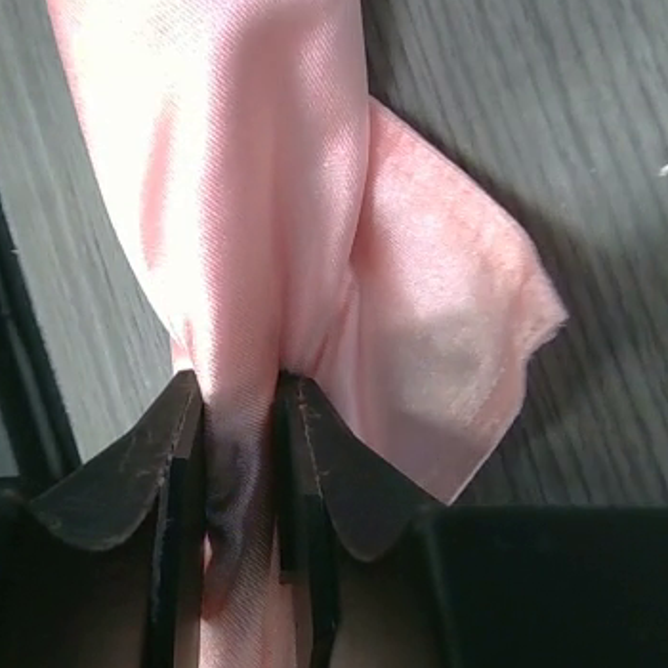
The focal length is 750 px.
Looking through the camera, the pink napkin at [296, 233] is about 5 in away.
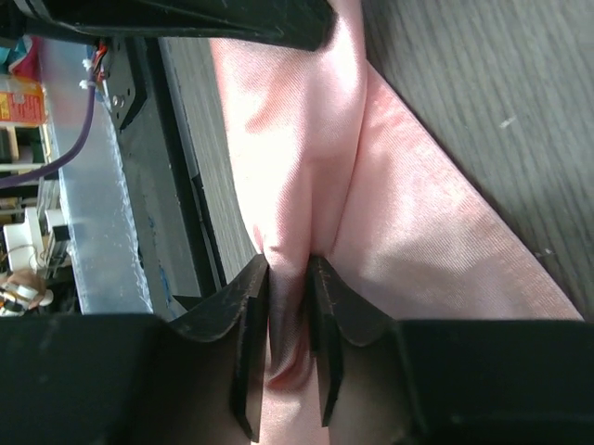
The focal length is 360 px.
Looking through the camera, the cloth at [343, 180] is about 5 in away.
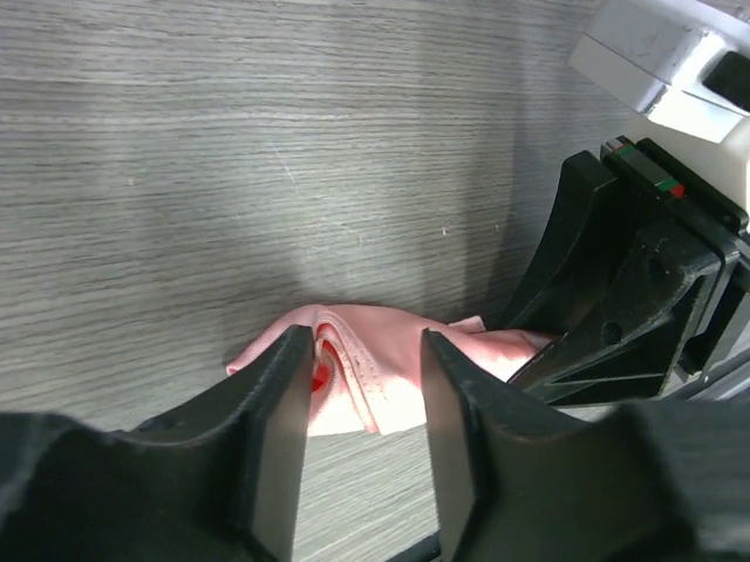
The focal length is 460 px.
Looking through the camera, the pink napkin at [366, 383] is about 7 in away.
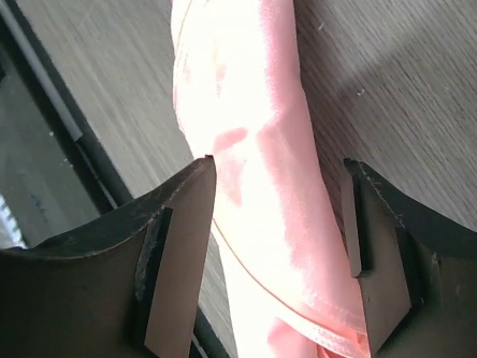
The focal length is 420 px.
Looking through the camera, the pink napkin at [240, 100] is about 7 in away.
